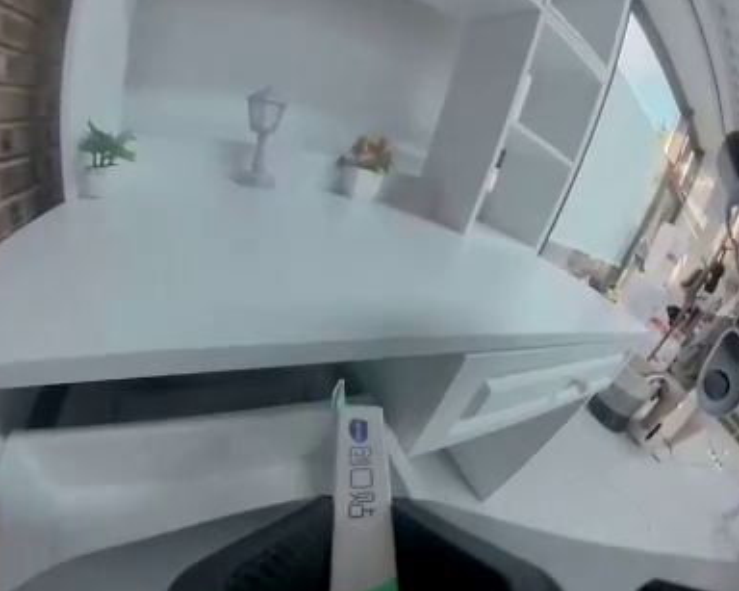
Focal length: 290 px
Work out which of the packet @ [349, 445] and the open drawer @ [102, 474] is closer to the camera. the packet
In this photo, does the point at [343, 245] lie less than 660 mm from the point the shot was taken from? yep
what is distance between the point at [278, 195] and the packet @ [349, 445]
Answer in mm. about 493 mm
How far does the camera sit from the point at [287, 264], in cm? about 22.7 cm
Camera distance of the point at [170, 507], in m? about 0.187 m
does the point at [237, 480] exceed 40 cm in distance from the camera nope
